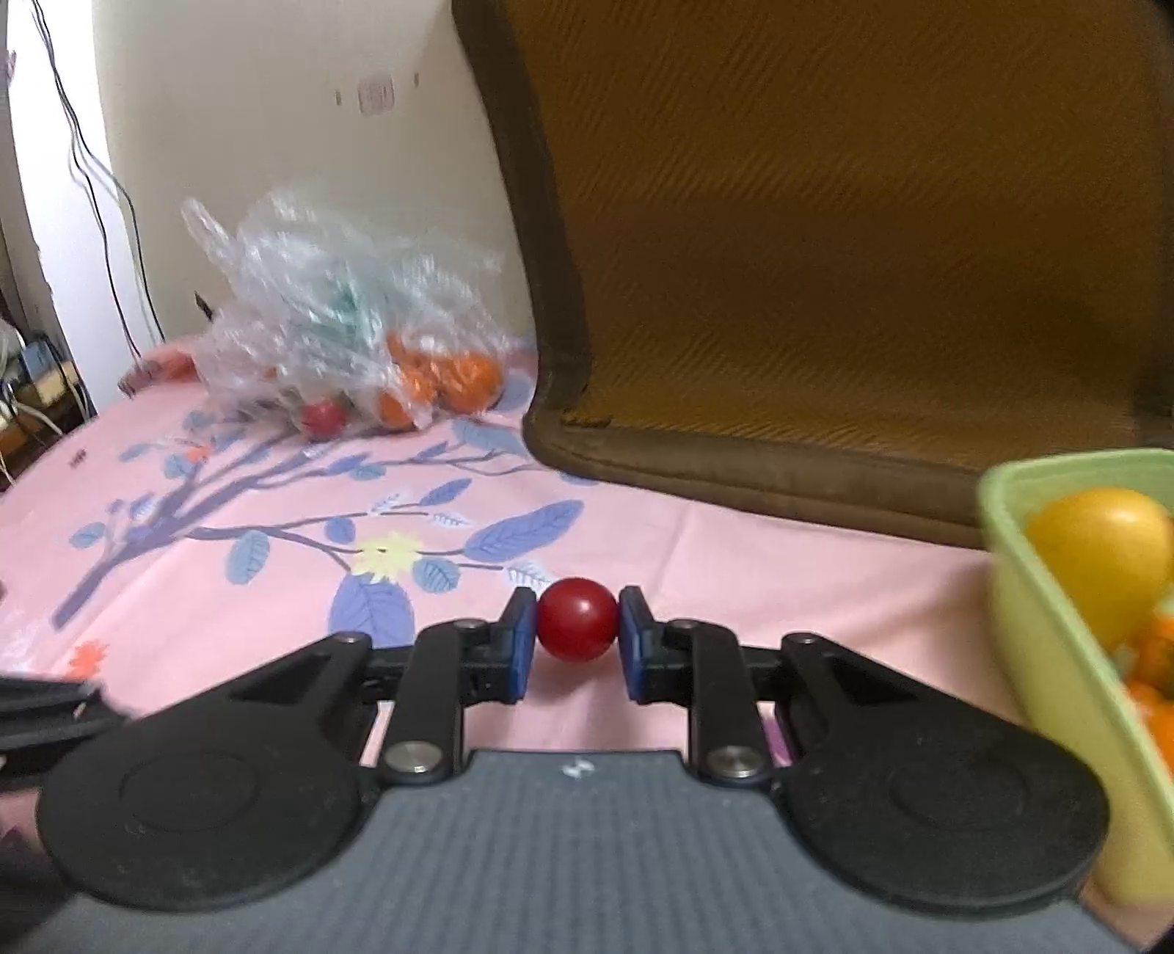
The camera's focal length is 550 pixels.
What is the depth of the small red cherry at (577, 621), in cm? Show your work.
Actual span ~ 2.2 cm
Edge pixels: (577, 577), (577, 661)
Span in pixels = 661 - 577 = 84 px
Distance from the camera = focal length * actual span / span in pixels = 550 * 2.2 / 84 = 14.4 cm
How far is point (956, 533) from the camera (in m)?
0.19
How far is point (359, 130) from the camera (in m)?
0.32
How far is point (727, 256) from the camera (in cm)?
25.9
